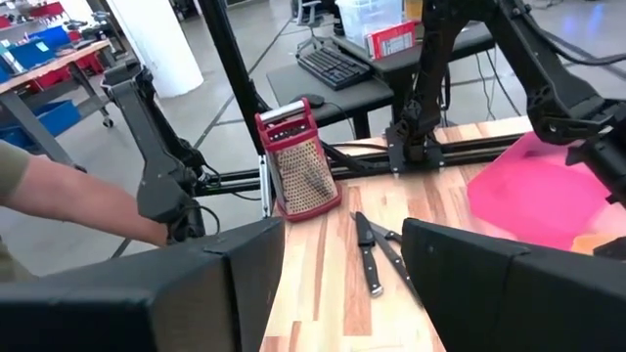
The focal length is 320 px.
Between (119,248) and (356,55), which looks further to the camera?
(119,248)

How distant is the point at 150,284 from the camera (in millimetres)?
41

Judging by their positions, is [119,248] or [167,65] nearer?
[119,248]

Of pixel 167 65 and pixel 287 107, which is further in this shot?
pixel 167 65

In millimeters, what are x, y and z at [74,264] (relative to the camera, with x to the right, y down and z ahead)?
(-1632, 594, 2154)

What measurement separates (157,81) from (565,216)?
15.885ft

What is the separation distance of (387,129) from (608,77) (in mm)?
2871

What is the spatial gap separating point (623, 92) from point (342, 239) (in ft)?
9.77

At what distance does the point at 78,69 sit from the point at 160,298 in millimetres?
4812

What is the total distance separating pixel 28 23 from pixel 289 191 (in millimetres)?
4505

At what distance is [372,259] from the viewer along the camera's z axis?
59.7 centimetres

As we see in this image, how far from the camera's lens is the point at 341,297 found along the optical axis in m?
0.56

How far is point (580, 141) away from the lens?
0.41 m

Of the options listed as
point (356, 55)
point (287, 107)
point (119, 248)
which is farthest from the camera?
point (119, 248)

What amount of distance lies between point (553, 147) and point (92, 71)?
518.2 centimetres

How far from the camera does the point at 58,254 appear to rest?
229.1 cm

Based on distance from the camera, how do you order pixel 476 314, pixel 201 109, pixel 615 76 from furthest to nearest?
pixel 201 109 → pixel 615 76 → pixel 476 314

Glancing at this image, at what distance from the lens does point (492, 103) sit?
260.0 cm

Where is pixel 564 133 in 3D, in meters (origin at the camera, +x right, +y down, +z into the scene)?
(0.324, -0.057, 0.402)

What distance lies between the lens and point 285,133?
26.50 inches

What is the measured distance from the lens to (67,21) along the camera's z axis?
148.56 inches

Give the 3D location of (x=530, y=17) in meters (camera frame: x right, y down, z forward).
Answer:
(0.304, -0.224, 0.436)

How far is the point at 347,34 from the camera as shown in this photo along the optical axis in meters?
1.26
